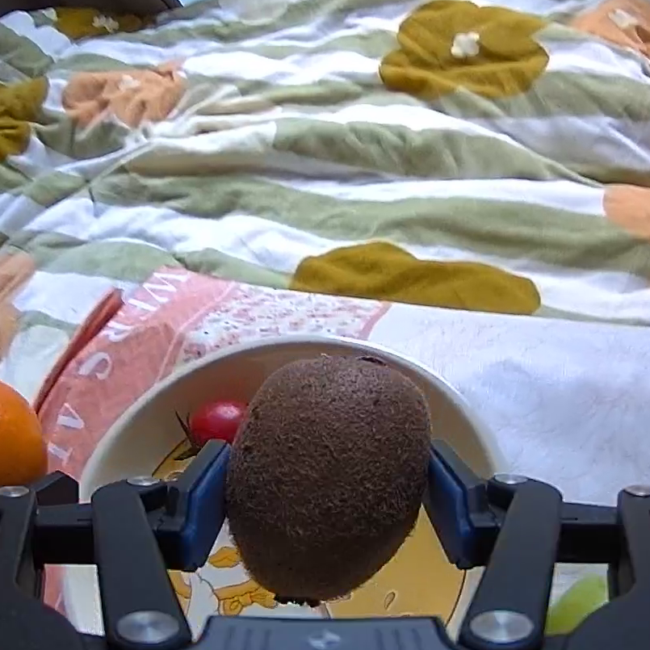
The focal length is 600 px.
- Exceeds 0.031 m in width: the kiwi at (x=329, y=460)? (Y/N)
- Y.
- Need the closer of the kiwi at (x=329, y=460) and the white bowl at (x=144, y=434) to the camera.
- Pretty sure it's the kiwi.
